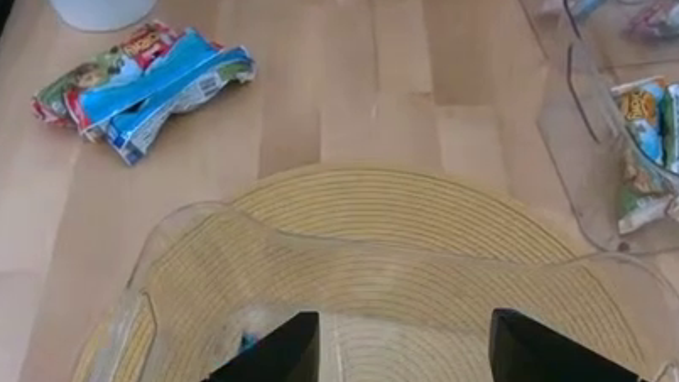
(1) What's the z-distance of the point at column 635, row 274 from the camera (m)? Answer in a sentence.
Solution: From the lens, the point at column 635, row 274 is about 0.37 m away.
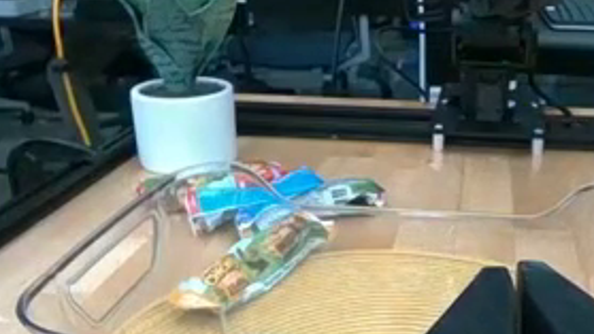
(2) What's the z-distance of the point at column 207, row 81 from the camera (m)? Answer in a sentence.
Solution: From the lens, the point at column 207, row 81 is about 0.74 m away.
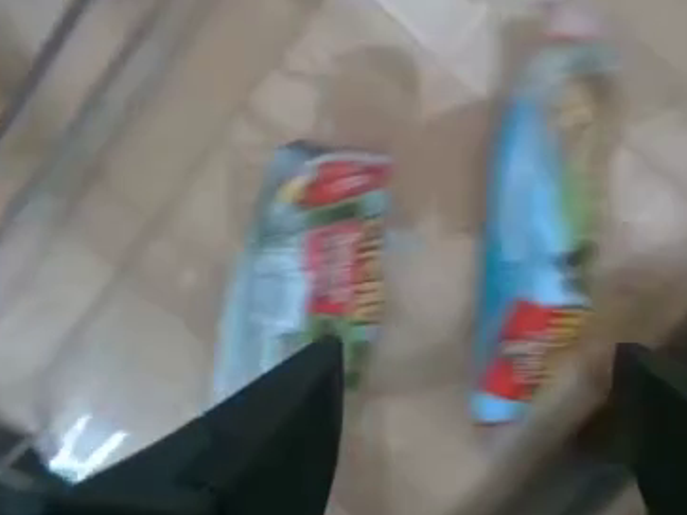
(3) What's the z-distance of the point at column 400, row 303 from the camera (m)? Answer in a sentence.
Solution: From the lens, the point at column 400, row 303 is about 0.20 m away.
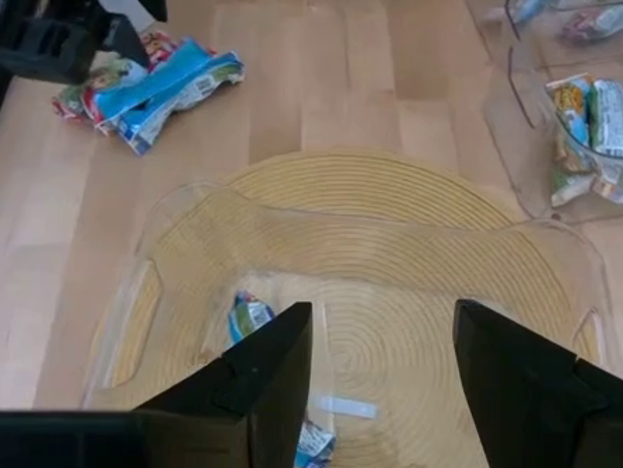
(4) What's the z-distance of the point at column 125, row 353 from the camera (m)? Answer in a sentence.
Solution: From the lens, the point at column 125, row 353 is about 0.34 m away.
